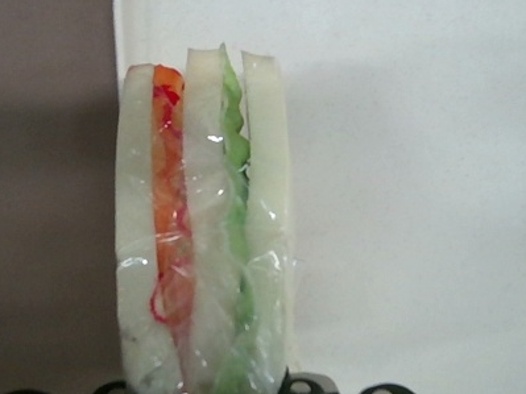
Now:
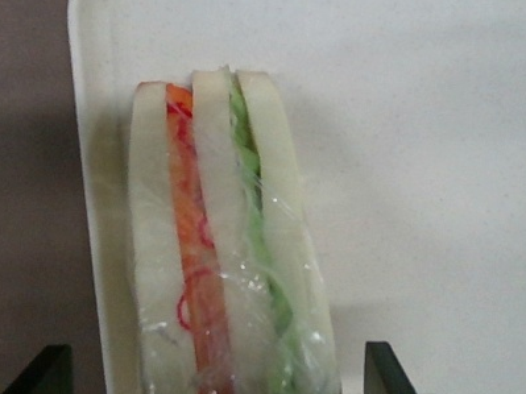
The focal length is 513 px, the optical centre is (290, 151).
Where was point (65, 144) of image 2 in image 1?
[104, 106]
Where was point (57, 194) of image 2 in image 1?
[97, 147]
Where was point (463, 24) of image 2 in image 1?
[430, 18]
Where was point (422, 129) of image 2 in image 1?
[395, 102]
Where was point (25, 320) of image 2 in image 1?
[67, 251]
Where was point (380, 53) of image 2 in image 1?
[362, 39]
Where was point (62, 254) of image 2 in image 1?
[99, 197]
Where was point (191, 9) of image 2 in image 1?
[211, 0]
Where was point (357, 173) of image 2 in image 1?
[342, 136]
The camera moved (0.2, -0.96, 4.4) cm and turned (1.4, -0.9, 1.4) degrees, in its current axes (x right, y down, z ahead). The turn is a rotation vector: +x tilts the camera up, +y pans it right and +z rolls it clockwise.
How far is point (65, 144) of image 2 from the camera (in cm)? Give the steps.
Match in image 1: (104, 106)
Lens distortion: small
With the camera's turn undone = (104, 106) rotated by (-1.4, 0.9, -1.4) degrees = (112, 123)
Disparity in x = 112 - 65 = 47 px
Pixels from centre = 112 - 290 = -178 px
Depth = (focal length * move right - pixels from centre * move ahead) / disparity = (513 * 0.2 - (-178) * 4.4) / 47 = (102.6 - (-783.2)) / 47 = 885.8 / 47 = 18.8 cm
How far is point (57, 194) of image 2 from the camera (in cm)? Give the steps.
Match in image 1: (97, 147)
Lens distortion: small
With the camera's turn undone = (97, 147) rotated by (-1.4, 0.9, -1.4) degrees = (106, 164)
Disparity in x = 106 - 57 = 49 px
Pixels from centre = 106 - 290 = -184 px
Depth = (focal length * move right - pixels from centre * move ahead) / disparity = (513 * 0.2 - (-184) * 4.4) / 49 = (102.6 - (-809.6)) / 49 = 912.2 / 49 = 18.6 cm
